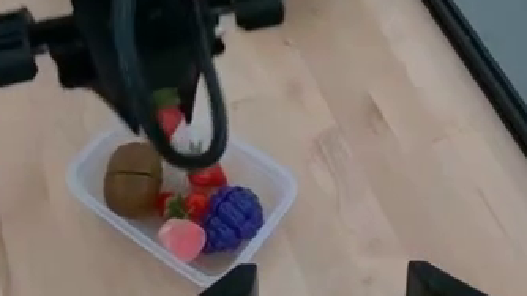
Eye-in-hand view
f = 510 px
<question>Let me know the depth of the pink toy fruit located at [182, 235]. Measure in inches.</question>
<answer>Maybe 16.1 in.</answer>
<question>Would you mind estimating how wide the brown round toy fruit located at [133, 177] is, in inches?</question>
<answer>Probably around 1.9 in.</answer>
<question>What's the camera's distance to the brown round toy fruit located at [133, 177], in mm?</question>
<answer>426 mm or so.</answer>
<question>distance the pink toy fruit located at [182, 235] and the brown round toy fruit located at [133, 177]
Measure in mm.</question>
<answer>~68 mm</answer>
